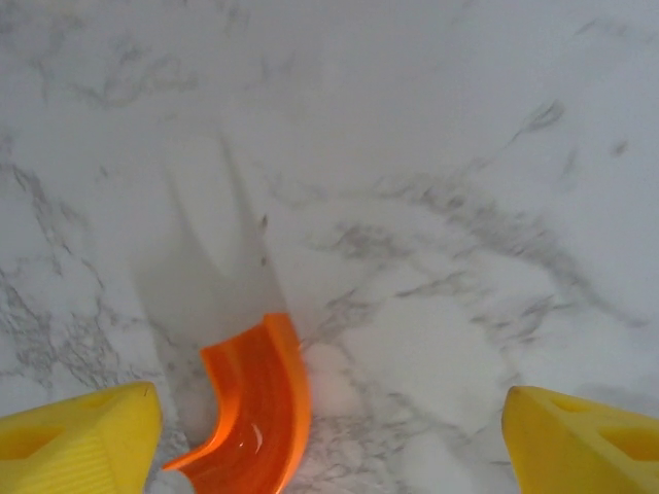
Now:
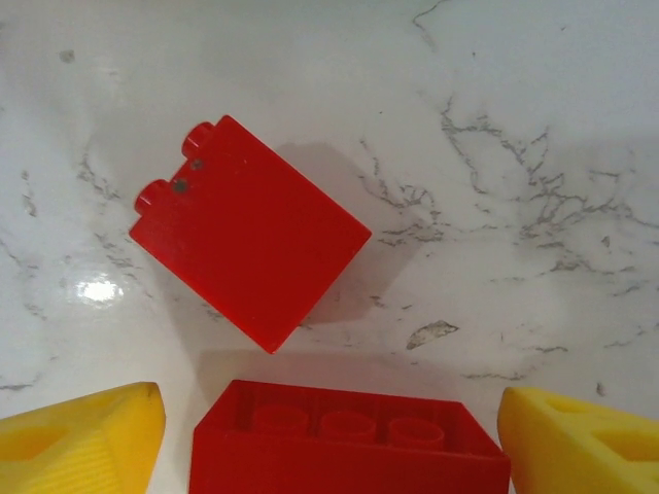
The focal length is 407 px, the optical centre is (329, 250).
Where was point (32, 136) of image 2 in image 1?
out of view
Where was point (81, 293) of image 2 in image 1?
out of view
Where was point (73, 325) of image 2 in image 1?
out of view
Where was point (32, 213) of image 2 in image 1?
out of view
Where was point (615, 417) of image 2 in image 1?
on the gripper
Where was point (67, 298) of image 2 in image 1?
out of view
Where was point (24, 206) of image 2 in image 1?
out of view
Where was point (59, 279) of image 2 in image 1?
out of view
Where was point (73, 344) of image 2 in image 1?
out of view
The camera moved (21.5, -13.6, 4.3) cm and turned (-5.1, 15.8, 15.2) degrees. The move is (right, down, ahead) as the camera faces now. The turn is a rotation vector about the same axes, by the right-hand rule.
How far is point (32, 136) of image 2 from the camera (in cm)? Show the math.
Same point in image 1: out of view, so can't triangulate
Depth by eye ≈ 11.3 cm
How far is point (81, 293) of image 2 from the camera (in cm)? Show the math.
Same point in image 1: out of view, so can't triangulate
Depth by eye ≈ 11.2 cm
